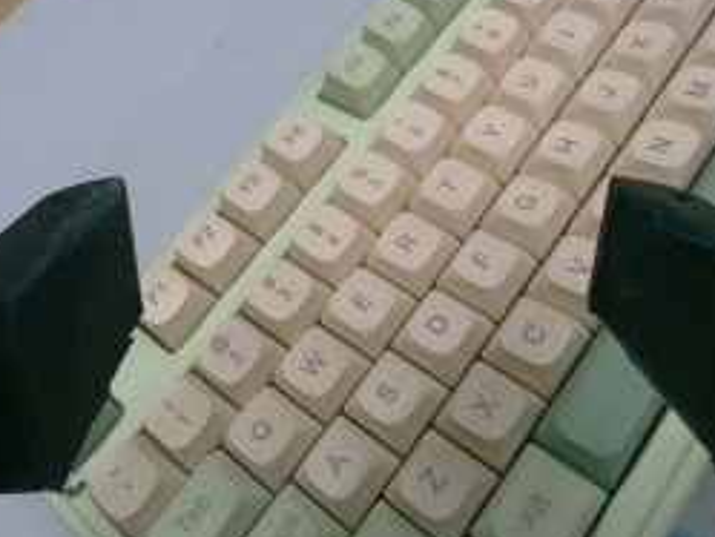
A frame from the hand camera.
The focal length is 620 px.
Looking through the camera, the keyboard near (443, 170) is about 16.1 centimeters away.
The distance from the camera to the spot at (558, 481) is 12.3 centimeters.
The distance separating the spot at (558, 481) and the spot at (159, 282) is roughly 10.5 centimeters.
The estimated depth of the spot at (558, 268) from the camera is 14.2 centimeters.
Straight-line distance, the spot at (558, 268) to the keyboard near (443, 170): 3.9 centimeters.
